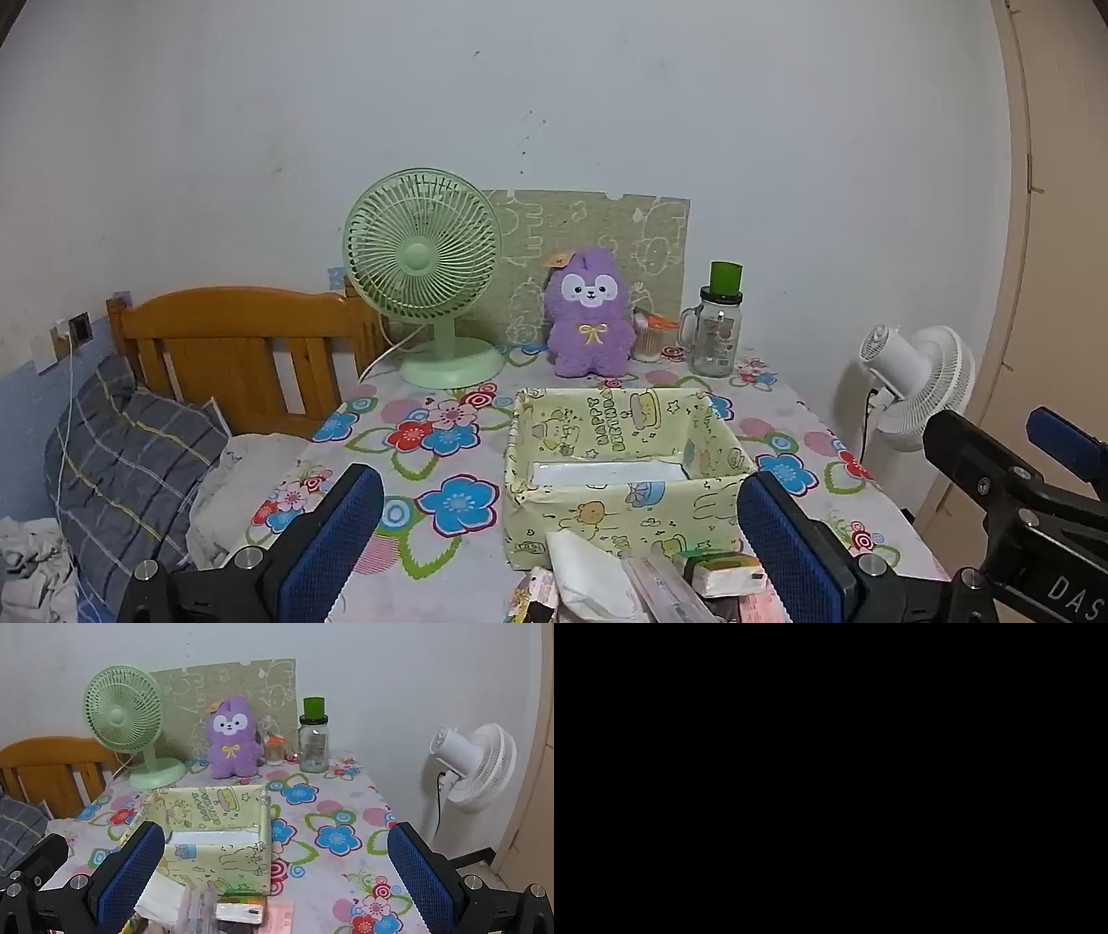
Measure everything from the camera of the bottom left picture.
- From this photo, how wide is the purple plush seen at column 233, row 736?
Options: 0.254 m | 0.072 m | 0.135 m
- 0.135 m
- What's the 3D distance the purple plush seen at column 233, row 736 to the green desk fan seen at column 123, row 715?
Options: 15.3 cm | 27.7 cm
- 27.7 cm
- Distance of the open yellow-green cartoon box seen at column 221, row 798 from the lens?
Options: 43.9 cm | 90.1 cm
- 43.9 cm
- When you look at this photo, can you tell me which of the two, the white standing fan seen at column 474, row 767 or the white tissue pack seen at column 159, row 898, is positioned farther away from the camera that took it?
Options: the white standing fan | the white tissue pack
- the white standing fan
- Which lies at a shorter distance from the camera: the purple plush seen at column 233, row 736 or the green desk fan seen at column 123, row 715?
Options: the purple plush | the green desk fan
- the green desk fan
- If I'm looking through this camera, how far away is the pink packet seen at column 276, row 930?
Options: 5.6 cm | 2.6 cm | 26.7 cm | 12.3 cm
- 26.7 cm
